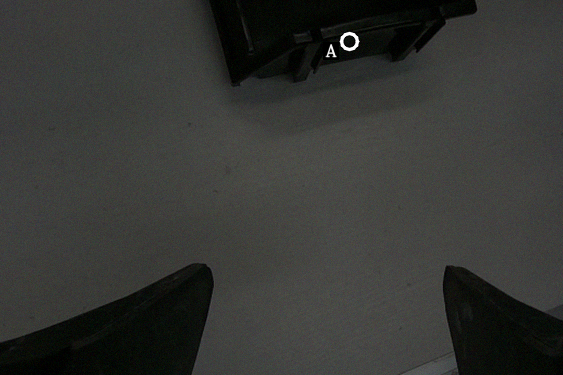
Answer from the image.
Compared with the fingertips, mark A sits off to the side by 1.0 cm to the right.
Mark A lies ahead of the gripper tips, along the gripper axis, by 21.9 cm.
